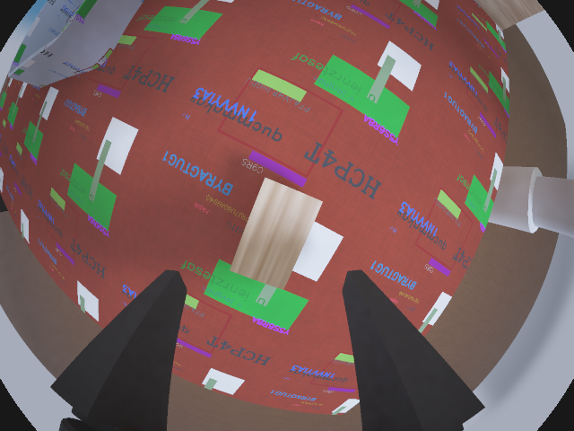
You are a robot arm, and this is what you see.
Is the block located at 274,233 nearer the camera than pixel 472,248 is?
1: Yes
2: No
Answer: 1
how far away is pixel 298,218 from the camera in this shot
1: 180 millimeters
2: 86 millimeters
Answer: 2
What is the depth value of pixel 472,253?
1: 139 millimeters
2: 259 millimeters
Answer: 1
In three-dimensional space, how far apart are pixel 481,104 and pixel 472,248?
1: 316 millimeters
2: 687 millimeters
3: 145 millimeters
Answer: 3
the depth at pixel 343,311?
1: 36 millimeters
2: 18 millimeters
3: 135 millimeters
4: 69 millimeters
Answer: 3
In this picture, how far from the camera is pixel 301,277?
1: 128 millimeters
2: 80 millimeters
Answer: 1
